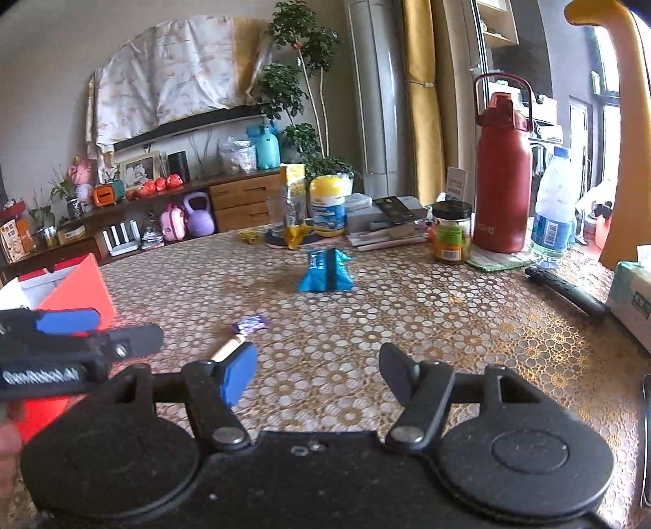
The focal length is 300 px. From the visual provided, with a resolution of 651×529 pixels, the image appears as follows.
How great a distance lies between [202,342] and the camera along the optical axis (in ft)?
1.069

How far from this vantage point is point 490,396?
68mm

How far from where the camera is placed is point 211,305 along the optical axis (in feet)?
1.311

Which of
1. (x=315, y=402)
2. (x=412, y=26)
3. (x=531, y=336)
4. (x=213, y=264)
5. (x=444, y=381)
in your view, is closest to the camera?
(x=444, y=381)

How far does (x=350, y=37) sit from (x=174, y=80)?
104.6 cm

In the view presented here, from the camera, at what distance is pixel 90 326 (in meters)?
0.182

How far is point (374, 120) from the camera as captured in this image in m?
1.482

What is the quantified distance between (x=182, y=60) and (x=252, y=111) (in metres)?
0.576

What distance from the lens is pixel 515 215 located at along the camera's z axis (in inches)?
15.98

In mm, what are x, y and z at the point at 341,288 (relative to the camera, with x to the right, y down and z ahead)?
(27, 15, 396)

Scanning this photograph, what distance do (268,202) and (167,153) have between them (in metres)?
1.596

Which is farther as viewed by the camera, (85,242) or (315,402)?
(85,242)

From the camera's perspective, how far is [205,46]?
4.311 ft

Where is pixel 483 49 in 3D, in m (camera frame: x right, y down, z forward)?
(0.783, -1.096, 0.991)

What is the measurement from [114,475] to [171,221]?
180.4 cm

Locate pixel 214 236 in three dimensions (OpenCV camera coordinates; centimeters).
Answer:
(-24.5, -9.4, 66.8)

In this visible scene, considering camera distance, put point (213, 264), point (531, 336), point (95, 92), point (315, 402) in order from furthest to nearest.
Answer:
1. point (95, 92)
2. point (213, 264)
3. point (531, 336)
4. point (315, 402)

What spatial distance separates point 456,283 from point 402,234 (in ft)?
0.546

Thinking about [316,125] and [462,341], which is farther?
[316,125]

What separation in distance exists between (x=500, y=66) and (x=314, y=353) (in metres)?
2.330

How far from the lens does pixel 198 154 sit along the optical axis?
5.764 ft

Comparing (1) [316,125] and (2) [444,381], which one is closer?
(2) [444,381]

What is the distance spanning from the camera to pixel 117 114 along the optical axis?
1420 millimetres
